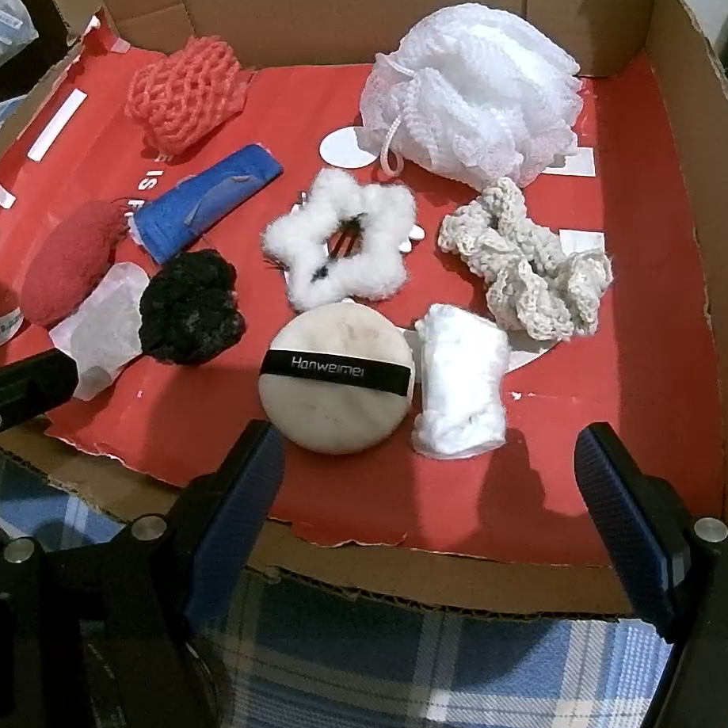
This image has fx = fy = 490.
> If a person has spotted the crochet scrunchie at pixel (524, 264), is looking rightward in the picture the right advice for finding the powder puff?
no
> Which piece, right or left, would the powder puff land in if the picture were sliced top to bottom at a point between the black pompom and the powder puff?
right
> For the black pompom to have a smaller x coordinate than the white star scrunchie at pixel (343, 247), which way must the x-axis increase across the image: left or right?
right
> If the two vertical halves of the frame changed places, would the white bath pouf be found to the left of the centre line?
yes
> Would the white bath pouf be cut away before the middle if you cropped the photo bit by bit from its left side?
no
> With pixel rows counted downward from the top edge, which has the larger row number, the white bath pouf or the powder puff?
the powder puff
